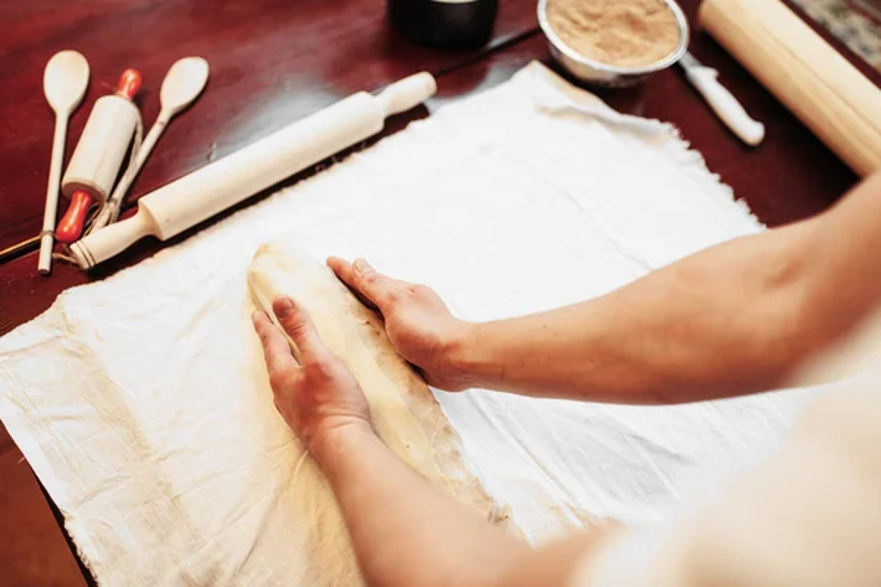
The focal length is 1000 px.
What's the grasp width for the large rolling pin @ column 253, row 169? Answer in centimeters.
4.2 centimeters
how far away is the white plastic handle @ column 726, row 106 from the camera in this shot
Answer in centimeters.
112.9 centimeters
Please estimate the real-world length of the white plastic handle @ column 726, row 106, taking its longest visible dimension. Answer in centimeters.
11.4 centimeters
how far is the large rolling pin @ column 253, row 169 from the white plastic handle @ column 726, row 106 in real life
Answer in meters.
0.534 meters
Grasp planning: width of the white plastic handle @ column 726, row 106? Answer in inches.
1.1 inches
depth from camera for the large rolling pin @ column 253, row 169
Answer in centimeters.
97.3 centimeters
